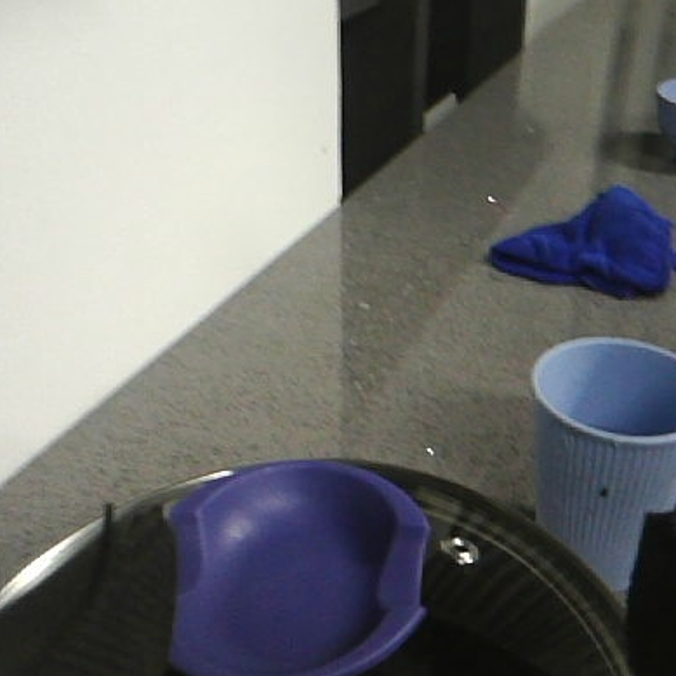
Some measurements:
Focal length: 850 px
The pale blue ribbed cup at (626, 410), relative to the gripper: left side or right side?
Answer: right
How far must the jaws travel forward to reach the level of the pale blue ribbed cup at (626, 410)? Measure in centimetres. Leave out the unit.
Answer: 29.0
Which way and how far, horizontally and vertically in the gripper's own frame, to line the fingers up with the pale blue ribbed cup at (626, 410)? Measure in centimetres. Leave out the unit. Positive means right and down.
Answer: [11.4, 12.0]
